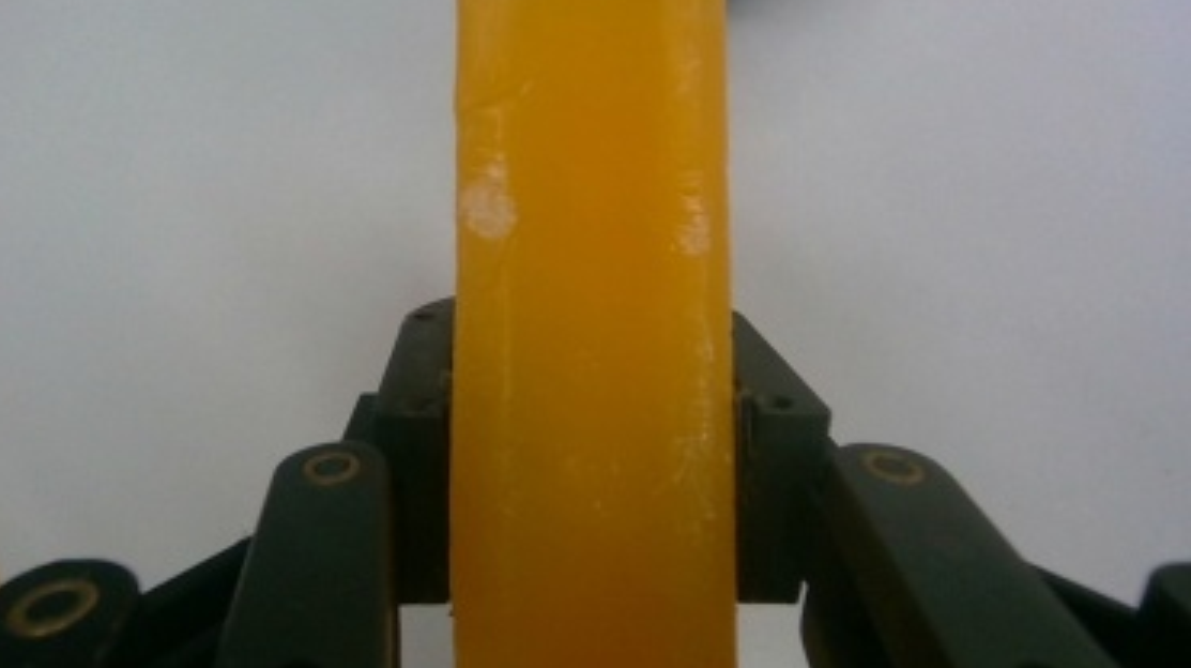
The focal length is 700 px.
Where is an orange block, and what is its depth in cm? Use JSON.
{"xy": [592, 499], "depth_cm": 7.1}
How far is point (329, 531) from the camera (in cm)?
6.3
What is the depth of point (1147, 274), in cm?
20.6
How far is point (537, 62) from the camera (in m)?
0.07
